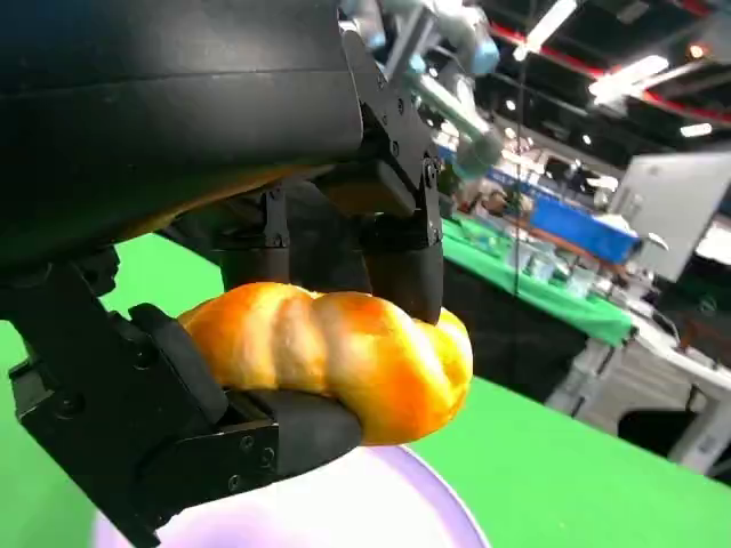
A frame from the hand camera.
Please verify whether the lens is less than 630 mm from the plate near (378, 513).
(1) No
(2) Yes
2
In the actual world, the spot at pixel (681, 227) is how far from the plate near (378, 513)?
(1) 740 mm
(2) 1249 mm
2
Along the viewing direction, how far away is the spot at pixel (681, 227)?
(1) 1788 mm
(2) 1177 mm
2
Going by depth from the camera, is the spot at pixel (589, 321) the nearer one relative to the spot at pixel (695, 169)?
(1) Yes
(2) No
1
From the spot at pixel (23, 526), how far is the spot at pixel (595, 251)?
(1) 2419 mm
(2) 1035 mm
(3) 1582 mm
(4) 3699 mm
2
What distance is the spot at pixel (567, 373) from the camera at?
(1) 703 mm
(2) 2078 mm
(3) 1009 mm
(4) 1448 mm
3
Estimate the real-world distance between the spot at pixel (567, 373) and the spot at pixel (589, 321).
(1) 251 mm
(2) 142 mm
2
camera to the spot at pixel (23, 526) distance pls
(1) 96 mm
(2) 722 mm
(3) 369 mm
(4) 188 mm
4
